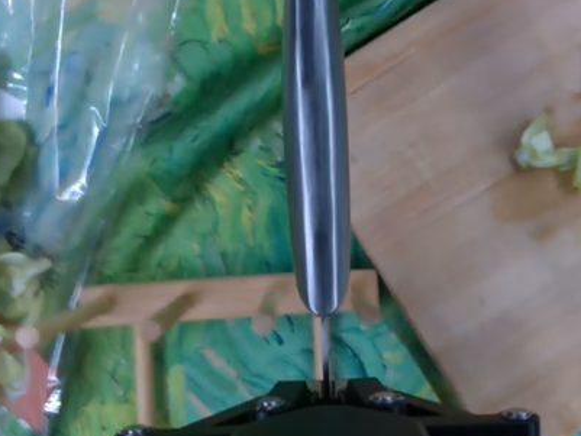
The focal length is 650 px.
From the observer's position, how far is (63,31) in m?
0.360

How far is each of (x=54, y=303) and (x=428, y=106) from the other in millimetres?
226

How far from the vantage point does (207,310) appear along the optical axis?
13.85 inches

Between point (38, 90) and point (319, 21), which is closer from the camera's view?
point (319, 21)

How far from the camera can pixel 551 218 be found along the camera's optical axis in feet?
1.129

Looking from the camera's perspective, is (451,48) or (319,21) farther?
(451,48)

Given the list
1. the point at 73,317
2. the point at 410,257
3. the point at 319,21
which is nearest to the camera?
the point at 319,21

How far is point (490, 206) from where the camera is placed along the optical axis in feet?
1.128

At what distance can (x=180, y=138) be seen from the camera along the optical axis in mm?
341

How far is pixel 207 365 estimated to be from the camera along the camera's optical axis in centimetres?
36.7

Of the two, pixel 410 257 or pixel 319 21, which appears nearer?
pixel 319 21

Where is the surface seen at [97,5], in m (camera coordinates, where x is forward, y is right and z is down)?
(0.360, -0.103, -0.114)

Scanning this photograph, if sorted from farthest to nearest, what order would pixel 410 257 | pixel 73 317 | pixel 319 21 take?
pixel 410 257, pixel 73 317, pixel 319 21

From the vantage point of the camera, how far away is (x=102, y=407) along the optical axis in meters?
0.370

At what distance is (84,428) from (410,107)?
0.249 metres

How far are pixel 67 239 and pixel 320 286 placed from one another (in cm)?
23.7

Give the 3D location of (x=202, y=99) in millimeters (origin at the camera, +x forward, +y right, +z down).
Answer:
(350, -47, -63)

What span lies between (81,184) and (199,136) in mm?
72

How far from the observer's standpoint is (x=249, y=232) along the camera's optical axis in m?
0.363

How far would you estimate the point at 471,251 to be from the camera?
1.133ft

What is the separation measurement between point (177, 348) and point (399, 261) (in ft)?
0.431

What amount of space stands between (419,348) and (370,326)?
3.0 centimetres

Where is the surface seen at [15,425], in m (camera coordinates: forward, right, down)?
(0.367, -0.149, 0.112)
